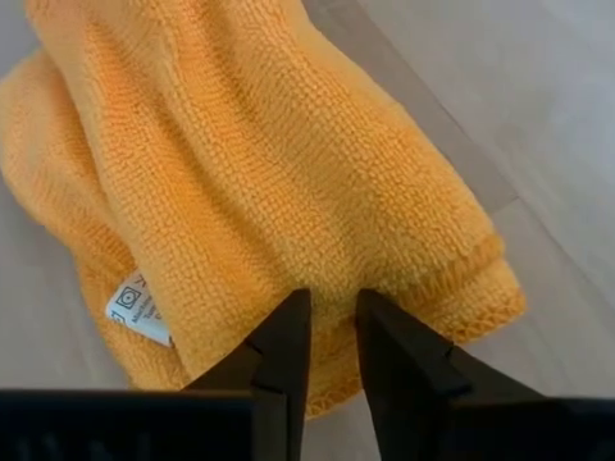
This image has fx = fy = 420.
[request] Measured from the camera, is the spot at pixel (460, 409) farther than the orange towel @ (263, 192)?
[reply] No.
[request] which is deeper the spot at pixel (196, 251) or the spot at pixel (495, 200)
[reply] spot at pixel (495, 200)
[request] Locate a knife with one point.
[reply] No knife in this image.
